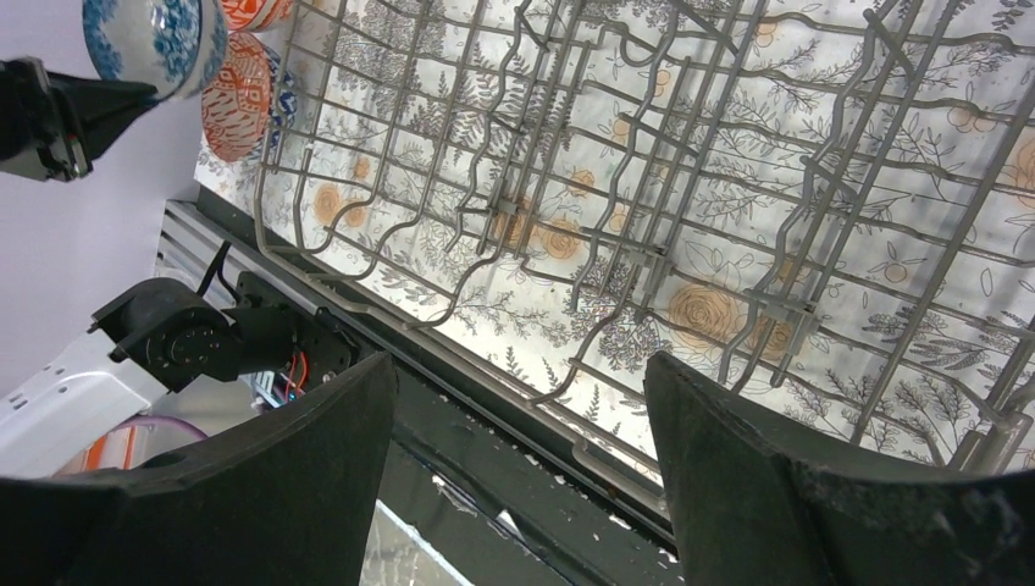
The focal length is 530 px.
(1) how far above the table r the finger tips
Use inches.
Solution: ~7.6 inches
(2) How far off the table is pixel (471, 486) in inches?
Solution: ~0.0 inches
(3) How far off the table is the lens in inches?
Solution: ~12.5 inches
